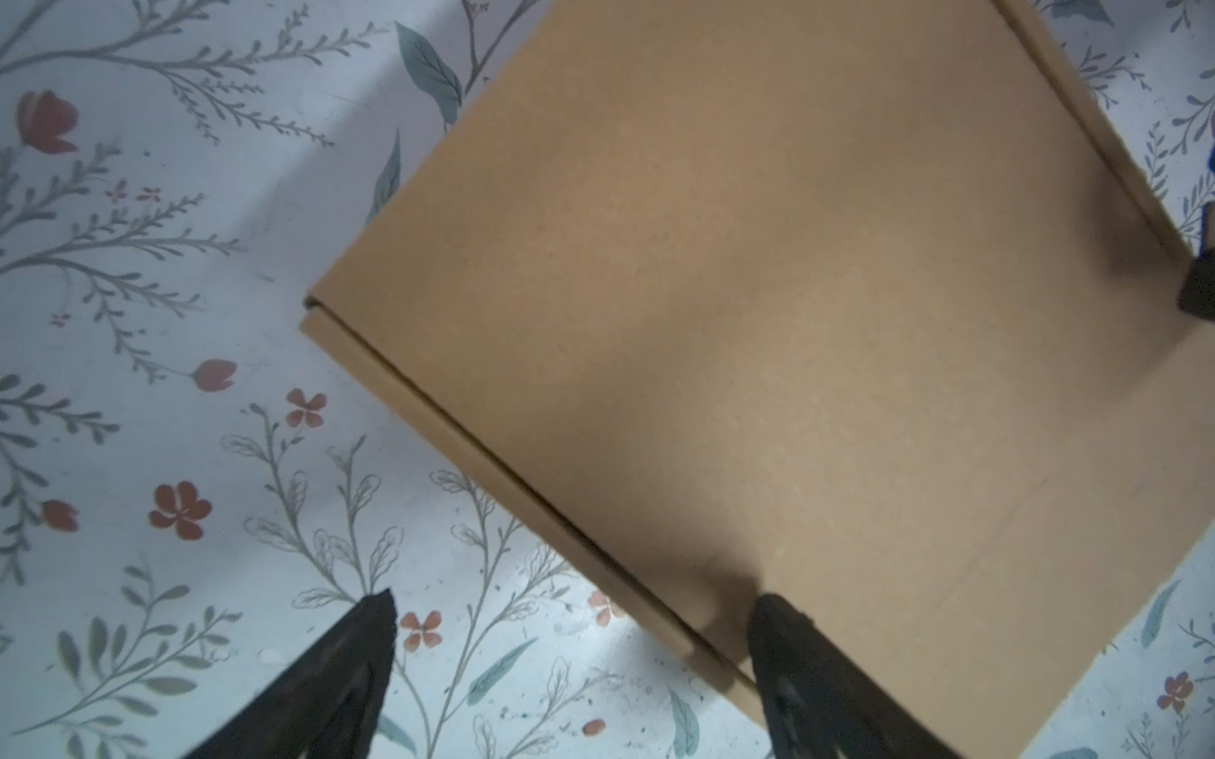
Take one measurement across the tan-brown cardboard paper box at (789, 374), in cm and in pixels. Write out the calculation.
Real size ~ 15.1 cm
Edges: (606, 591), (1061, 54)
Apparent size = sqrt((1061 - 606)**2 + (591 - 54)**2) = 704 px
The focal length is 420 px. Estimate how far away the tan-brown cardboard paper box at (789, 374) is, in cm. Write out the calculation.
Distance = focal length * real size / apparent size = 420 * 15.1 / 704 = 9.0 cm
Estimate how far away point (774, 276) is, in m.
0.10
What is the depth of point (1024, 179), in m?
0.10
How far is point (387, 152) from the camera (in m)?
0.12
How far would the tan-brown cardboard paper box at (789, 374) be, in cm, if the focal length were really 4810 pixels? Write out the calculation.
Distance = focal length * real size / apparent size = 4810 * 15.1 / 704 = 103.2 cm
